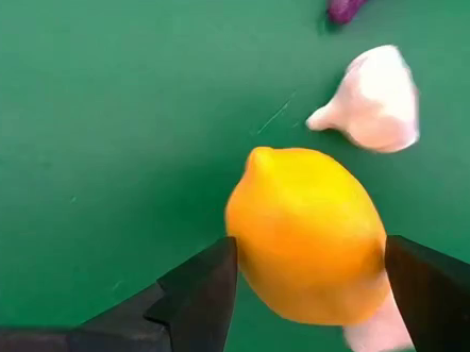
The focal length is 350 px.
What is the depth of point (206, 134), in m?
0.138
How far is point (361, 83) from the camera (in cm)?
11.3
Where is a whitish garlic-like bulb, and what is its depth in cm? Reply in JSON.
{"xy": [370, 111], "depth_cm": 11.4}
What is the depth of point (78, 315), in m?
0.148
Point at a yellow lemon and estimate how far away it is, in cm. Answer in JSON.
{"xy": [303, 222], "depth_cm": 10.3}
